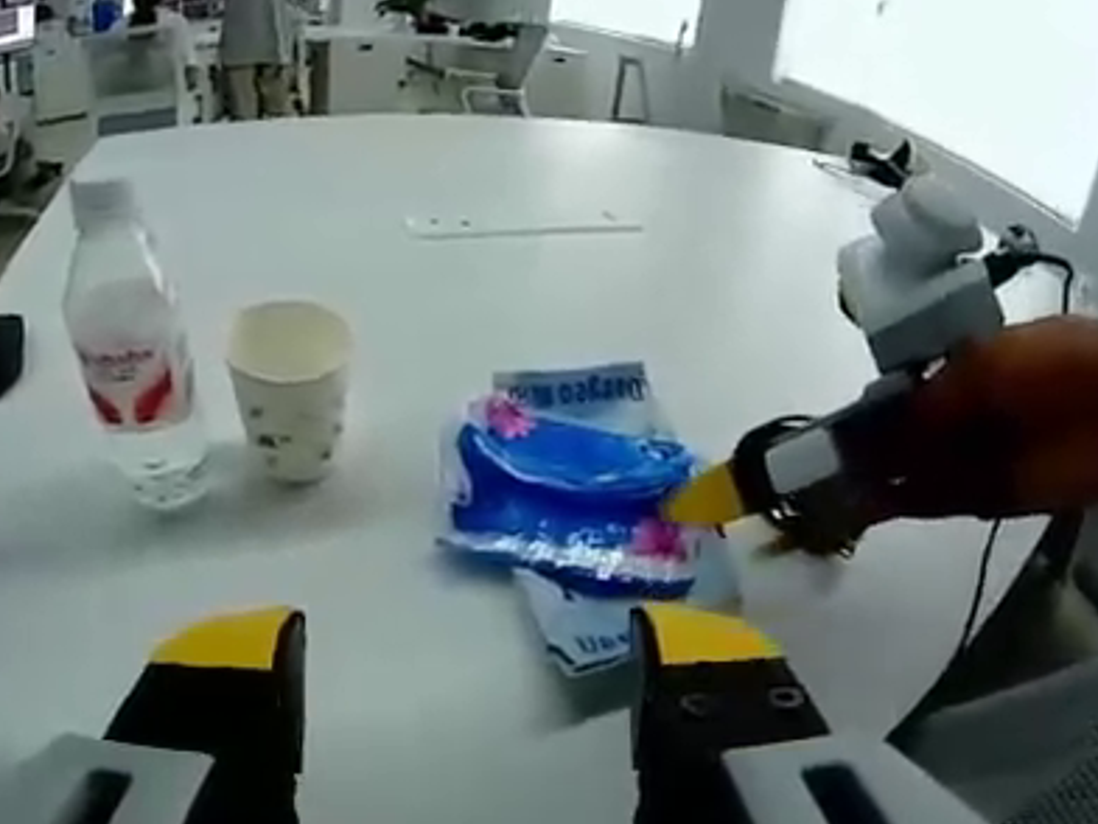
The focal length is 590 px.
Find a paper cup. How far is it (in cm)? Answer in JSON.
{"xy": [287, 346], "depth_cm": 30.6}
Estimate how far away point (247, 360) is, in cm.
28.9
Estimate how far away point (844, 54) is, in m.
2.214
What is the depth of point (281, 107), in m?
2.709
